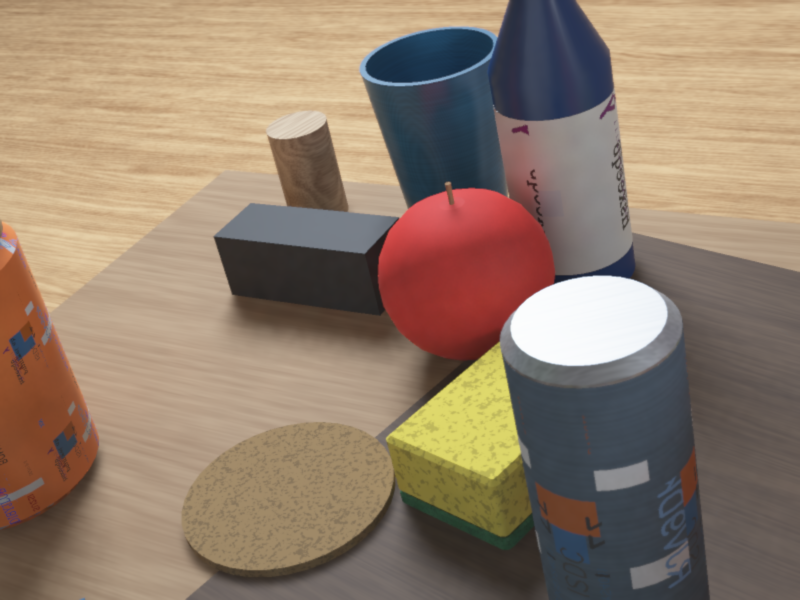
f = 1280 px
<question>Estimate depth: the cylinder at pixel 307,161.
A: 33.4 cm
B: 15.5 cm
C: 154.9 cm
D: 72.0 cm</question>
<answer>D</answer>
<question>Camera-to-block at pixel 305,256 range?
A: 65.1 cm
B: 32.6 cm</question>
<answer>A</answer>
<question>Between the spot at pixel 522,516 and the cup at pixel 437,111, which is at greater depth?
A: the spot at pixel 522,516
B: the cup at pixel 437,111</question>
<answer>B</answer>
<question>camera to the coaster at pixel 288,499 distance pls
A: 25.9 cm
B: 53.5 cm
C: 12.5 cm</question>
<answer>B</answer>
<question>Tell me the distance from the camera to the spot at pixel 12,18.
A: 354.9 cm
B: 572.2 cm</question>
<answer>A</answer>
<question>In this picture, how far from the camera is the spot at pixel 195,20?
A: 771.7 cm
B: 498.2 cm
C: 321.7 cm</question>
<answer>C</answer>
